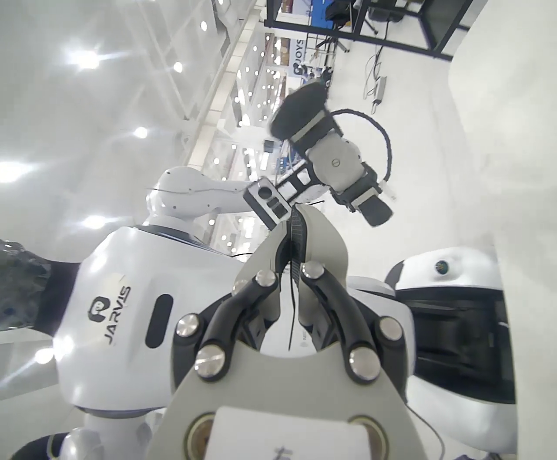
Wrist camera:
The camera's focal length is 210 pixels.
The range from the camera to point x=89, y=129 is 277 cm.
Seen from the camera, point x=407, y=237 lies further off than point x=366, y=416 by about 139 cm.
For point x=427, y=372 versus point x=247, y=68, the deeper object is point x=247, y=68.
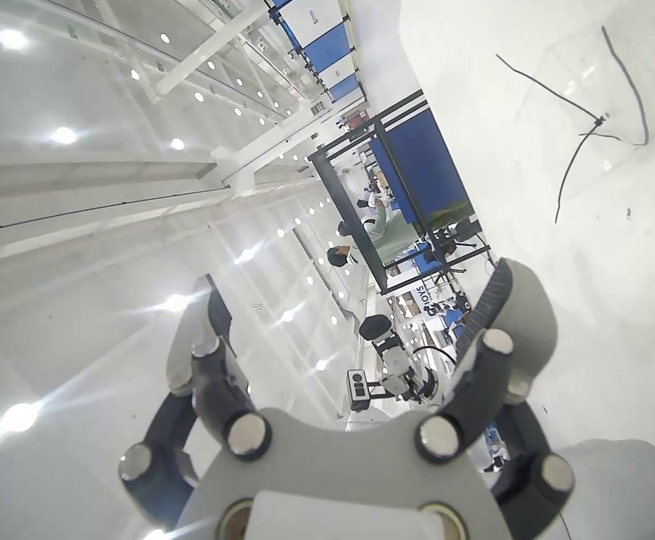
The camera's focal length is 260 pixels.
The range from the camera to point x=404, y=122 is 150 cm.
Seen from the camera, point x=163, y=142 lies further off than point x=464, y=17 by about 371 cm.
For point x=621, y=205 versus point x=258, y=108, the deeper object is point x=258, y=108.
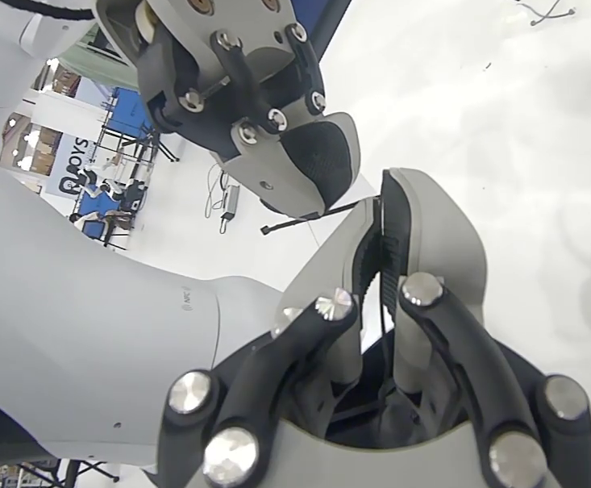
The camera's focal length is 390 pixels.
The range from the camera to point x=482, y=116 is 37 cm.
Seen from the camera, point x=190, y=255 lies further off than point x=445, y=272 by about 321 cm.
For point x=584, y=92 versus point x=429, y=327, the deeper object is point x=584, y=92.
